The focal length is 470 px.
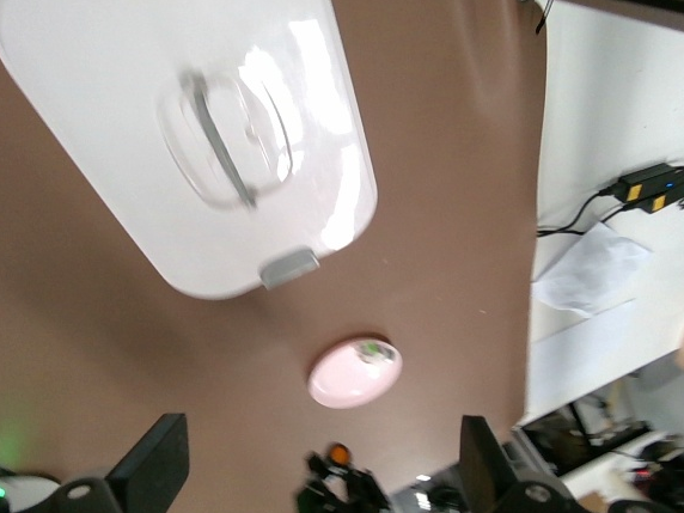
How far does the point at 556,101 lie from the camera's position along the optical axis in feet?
2.26

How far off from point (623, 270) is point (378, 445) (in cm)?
69.8

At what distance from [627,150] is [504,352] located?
49.8cm

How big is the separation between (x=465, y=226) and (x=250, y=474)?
0.70m

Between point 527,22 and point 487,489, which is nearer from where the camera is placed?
point 487,489

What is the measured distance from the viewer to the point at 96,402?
0.73m

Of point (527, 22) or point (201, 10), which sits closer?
point (201, 10)

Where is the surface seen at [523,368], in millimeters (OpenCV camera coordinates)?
(450, 280, 1132)

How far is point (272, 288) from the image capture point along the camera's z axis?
71.3 cm

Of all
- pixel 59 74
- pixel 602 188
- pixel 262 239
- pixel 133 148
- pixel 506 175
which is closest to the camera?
pixel 59 74

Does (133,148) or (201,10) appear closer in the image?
(201,10)

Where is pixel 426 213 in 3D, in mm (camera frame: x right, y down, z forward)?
(133, -68, 731)

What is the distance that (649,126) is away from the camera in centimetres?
78.4

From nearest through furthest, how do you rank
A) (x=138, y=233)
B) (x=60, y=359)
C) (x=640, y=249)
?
(x=138, y=233), (x=60, y=359), (x=640, y=249)

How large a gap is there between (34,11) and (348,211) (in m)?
0.30

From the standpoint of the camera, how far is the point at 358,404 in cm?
94.5

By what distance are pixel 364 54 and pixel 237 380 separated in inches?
22.23

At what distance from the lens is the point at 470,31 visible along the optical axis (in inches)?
22.85

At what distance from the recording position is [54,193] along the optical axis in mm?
528

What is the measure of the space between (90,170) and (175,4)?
147 mm

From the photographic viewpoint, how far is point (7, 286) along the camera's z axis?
1.878 ft

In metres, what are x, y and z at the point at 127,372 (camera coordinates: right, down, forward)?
(-0.331, 0.180, 0.717)

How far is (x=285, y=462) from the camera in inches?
39.98
